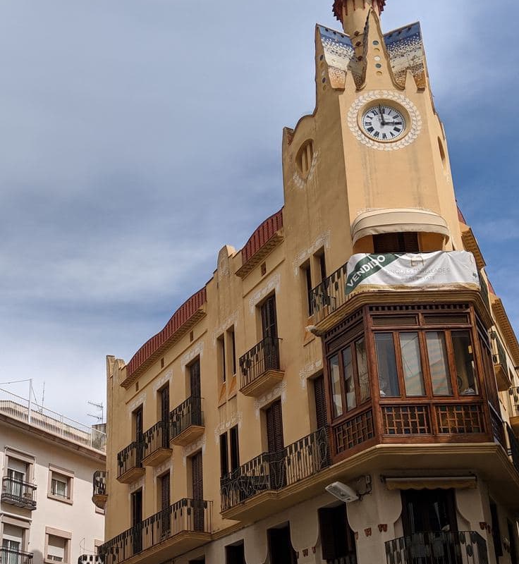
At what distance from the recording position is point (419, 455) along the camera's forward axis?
20.5 meters

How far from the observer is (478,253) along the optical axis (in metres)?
29.2

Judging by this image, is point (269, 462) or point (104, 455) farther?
point (104, 455)

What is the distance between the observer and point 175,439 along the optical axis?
31571 mm

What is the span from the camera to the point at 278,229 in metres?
28.5

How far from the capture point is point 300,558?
78.8 ft

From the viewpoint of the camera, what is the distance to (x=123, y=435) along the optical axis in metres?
38.2

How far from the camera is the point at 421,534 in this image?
2026 cm

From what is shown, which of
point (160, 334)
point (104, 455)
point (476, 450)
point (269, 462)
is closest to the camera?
point (476, 450)

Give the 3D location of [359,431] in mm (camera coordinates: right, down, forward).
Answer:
(2380, 3570, 21624)

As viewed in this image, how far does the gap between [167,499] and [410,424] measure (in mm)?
14695

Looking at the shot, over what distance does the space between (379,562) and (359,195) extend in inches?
377

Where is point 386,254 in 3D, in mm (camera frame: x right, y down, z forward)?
(3167, -682, 22531)

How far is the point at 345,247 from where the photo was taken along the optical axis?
24.5 metres

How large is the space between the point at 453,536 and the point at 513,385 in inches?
488

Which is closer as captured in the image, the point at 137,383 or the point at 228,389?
the point at 228,389

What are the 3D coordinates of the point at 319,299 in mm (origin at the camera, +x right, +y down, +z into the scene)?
(1620, 466, 24507)

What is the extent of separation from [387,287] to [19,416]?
1185 inches

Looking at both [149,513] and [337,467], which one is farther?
[149,513]

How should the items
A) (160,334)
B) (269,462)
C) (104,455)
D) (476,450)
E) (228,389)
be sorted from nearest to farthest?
(476,450) → (269,462) → (228,389) → (160,334) → (104,455)

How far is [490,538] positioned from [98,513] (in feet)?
107

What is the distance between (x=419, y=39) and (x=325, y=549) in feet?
50.8

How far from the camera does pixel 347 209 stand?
80.8 feet
